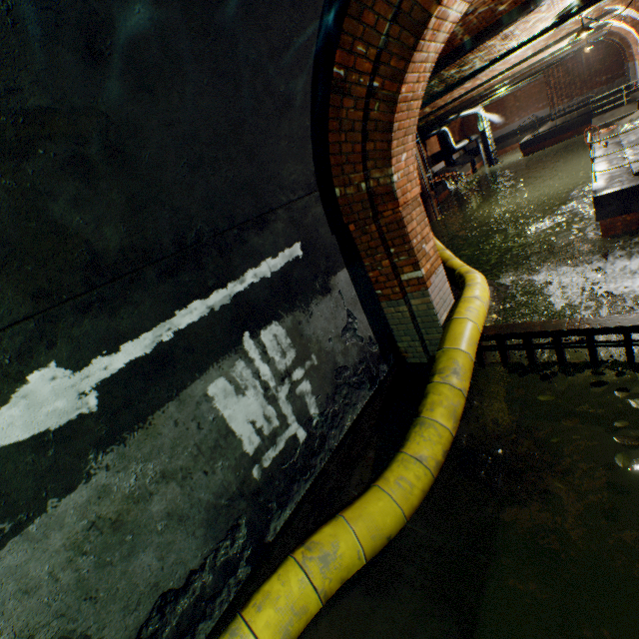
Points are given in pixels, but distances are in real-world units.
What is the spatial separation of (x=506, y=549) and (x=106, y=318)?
354 cm

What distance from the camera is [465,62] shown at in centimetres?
957

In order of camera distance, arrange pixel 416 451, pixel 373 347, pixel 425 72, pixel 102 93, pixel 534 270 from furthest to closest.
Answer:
pixel 534 270 > pixel 373 347 > pixel 425 72 > pixel 416 451 > pixel 102 93

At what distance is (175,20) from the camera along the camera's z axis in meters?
1.81

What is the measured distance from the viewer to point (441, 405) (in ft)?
11.0

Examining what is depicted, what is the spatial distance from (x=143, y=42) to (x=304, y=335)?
8.10 feet

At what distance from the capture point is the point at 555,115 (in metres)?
27.7

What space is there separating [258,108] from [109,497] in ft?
9.92

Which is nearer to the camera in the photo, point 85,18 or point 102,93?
point 85,18

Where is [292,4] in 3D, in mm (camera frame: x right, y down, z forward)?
(-202, -2320, 2354)

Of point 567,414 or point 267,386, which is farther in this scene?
point 567,414

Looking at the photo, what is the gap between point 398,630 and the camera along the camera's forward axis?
7.76 feet

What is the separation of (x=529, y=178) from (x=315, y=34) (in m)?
34.3

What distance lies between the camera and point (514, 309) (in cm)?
549

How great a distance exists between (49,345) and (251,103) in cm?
223

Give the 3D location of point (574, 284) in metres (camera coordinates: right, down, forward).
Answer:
(11.29, -1.57, 14.14)

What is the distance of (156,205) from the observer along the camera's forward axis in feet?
7.16

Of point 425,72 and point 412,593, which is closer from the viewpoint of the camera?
point 412,593

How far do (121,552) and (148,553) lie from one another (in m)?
0.18

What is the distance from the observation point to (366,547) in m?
2.62

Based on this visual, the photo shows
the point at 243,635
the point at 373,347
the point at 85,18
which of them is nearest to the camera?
the point at 85,18

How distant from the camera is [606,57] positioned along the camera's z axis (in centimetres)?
2452

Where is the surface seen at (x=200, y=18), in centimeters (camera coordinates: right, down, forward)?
(-71, -180, 191)
